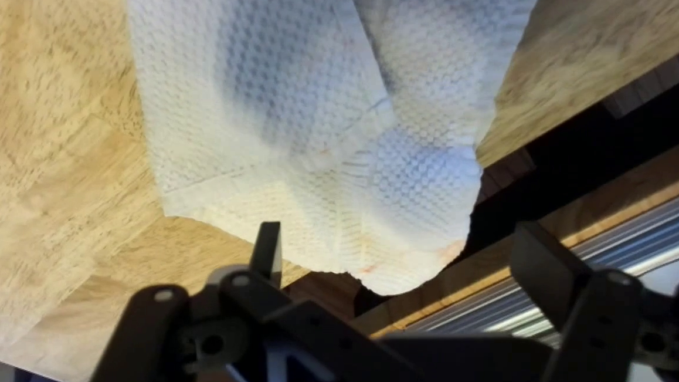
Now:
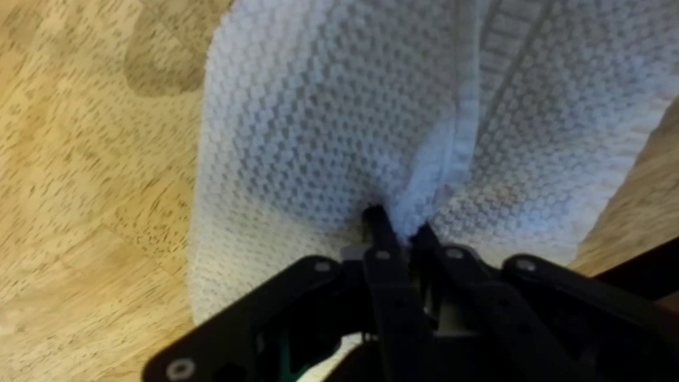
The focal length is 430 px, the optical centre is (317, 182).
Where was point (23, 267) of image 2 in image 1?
[35, 157]
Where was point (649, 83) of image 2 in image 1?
out of view
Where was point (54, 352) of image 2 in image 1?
[76, 231]
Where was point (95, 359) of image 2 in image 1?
[110, 237]
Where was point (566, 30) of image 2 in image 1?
out of view
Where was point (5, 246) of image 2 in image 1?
[16, 138]
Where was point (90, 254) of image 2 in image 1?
[87, 141]
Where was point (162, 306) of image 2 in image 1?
[155, 185]
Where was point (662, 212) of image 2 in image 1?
[588, 69]
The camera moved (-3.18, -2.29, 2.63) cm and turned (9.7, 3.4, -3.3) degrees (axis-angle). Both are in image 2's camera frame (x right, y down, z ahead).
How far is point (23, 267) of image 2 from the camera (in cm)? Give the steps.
Match in image 1: (35, 157)
Lens distortion: small
With the camera's turn undone = (35, 157) rotated by (-9.7, -3.4, 3.3) degrees = (-4, 213)
Disparity in y = 213 − 267 = -54 px
Pixels from centre = 213 − 182 = 31 px
Depth = (focal length × move down − pixels from centre × move ahead) / disparity = (430 × (-2.29) − 31 × 2.63) / (-54) = (-984.7 − 81.53) / (-54) = -1066.23 / (-54) = 19.7 cm
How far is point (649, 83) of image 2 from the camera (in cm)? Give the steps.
Match in image 1: out of view, so can't triangulate
Depth by eye ≈ 14.2 cm
